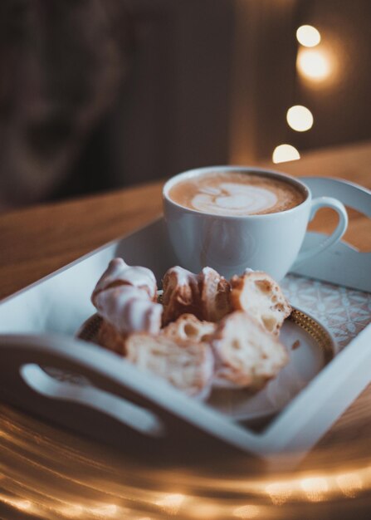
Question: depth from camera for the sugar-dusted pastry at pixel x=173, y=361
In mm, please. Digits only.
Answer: 478

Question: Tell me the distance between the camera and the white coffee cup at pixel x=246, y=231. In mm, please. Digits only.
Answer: 587

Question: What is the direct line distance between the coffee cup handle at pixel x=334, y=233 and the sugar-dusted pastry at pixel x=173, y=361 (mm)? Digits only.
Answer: 201

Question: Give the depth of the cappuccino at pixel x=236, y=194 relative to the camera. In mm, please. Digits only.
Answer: 645

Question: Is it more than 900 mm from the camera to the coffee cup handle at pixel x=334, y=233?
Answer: No.

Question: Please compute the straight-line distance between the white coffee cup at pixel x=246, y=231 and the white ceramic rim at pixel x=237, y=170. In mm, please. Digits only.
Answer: 107

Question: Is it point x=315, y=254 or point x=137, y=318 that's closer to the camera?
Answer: point x=137, y=318

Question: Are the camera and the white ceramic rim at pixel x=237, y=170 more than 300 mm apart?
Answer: Yes.

